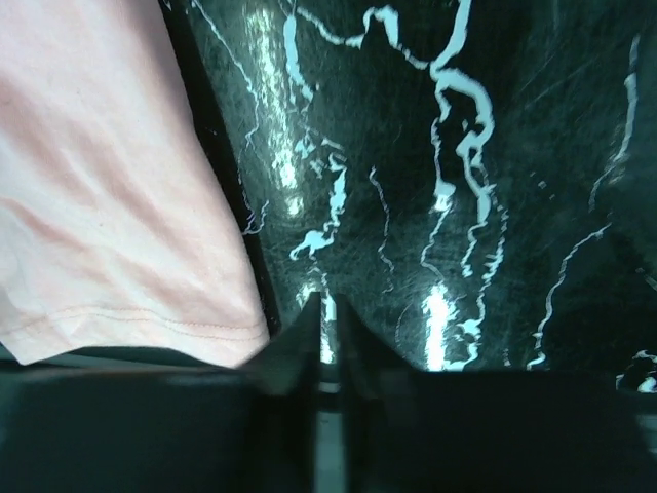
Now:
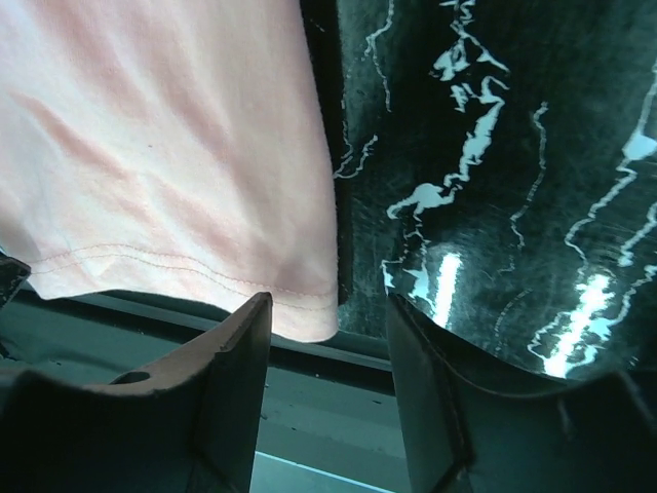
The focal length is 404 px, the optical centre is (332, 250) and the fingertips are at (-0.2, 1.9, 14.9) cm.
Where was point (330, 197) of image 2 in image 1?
[241, 249]
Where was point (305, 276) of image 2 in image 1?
[234, 313]
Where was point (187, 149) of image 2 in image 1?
[129, 225]
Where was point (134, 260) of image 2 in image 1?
[100, 317]
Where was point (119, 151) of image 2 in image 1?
[79, 231]
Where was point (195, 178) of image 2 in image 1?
[138, 245]
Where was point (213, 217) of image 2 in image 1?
[157, 274]
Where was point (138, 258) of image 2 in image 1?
[103, 315]
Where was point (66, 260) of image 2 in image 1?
[43, 324]
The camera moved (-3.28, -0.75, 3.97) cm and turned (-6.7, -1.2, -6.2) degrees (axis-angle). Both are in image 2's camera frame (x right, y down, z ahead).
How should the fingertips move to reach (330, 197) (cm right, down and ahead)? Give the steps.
In image 1: (241, 249)
Lens distortion: small
With the camera's turn undone = (241, 249) rotated by (6.7, 1.2, 6.2) degrees = (252, 192)
Shift in x = 252 - 330 = -78 px
Pixels from centre = 252 - 332 = -80 px
Depth = (focal length * move right - pixels from centre * move ahead) / shift = (404 * (-3.28) - (-80) * 3.97) / (-78) = (-1325.12 - (-317.6)) / (-78) = -1007.52 / (-78) = 12.9 cm
Right of the camera = (x - centre x) * depth / focal length = (330 - 332) * 12.9 / 404 = -0.1 cm
Down from the camera = (y - centre y) * depth / focal length = (197 - 250) * 12.9 / 404 = -1.7 cm
From the fingertips = (right, down, depth) - fingertips = (-0.1, -1.7, 12.9) - (-0.2, 1.9, 14.9) = (0.1, -3.6, -2.0) cm
Between the fingers? no
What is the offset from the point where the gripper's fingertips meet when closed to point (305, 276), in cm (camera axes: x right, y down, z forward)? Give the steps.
In image 1: (234, 313)
Lens distortion: small
With the camera's turn undone = (234, 313) rotated by (6.7, 1.2, 6.2) degrees = (240, 255)
Shift in x = 240 - 305 = -65 px
Pixels from centre = 240 - 332 = -92 px
Depth = (focal length * move right - pixels from centre * move ahead) / shift = (404 * (-3.28) - (-92) * 3.97) / (-65) = (-1325.12 - (-365.24)) / (-65) = -959.88 / (-65) = 14.8 cm
Right of the camera = (x - centre x) * depth / focal length = (305 - 332) * 14.8 / 404 = -1.0 cm
Down from the camera = (y - centre y) * depth / focal length = (276 - 250) * 14.8 / 404 = 1.0 cm
From the fingertips = (right, down, depth) - fingertips = (-1.0, 1.0, 14.8) - (-0.2, 1.9, 14.9) = (-0.8, -0.9, -0.1) cm
Between the fingers? maybe
